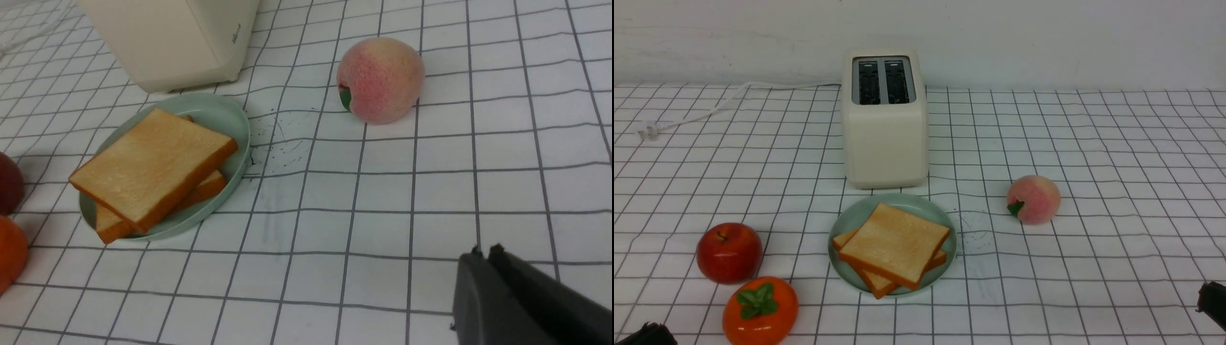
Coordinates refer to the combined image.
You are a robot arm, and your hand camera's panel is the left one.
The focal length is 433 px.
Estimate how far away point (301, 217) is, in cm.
37.6
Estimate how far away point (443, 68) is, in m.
0.438
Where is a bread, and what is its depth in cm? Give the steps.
Location: (150, 163)
Edge pixels: (105, 207), (197, 124)
Apparent size = √((197 − 105)² + (207 − 124)²) = 124 px
Real size ≈ 11.5 cm
Depth = focal length × real size ÷ apparent size = 433 × 11.5 ÷ 124 = 40.2 cm
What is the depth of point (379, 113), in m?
0.381
